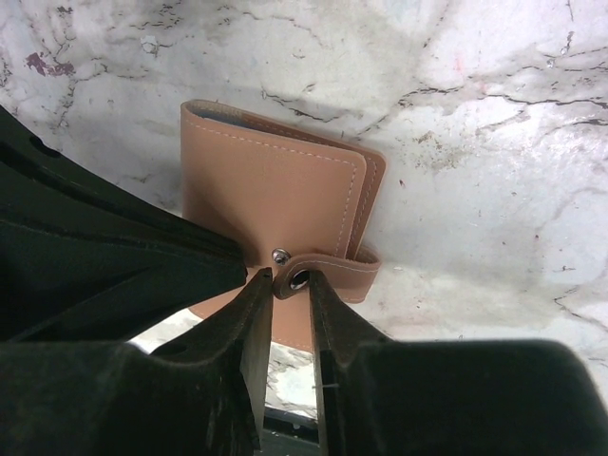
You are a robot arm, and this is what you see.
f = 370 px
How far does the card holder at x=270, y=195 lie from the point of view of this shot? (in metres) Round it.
0.14 metres.

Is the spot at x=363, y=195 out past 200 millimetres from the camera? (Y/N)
N.

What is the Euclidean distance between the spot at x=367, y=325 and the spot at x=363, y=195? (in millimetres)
65 millimetres.

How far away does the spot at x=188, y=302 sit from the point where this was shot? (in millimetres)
145 millimetres.

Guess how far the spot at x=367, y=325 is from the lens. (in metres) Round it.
0.09 metres.

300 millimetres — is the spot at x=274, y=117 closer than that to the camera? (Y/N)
Y.

